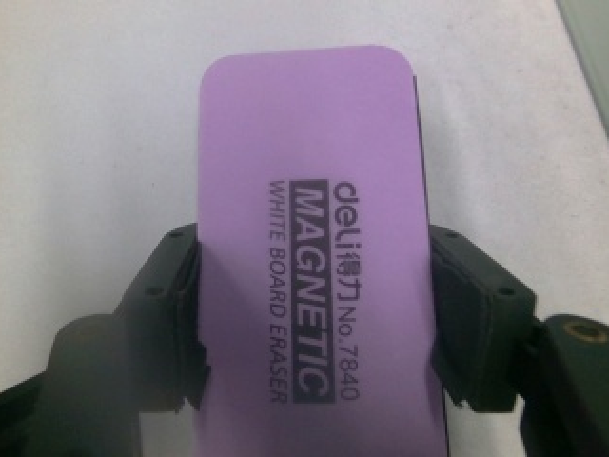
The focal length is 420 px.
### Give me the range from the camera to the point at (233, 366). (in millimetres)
73 mm

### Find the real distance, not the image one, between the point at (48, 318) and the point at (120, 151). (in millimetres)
54 mm

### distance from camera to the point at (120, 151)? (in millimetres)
123 mm

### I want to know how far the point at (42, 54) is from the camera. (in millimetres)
131 mm

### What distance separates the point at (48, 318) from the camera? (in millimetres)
114 mm

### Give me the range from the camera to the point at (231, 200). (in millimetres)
91 mm

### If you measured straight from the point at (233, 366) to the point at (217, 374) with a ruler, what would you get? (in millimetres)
3 mm

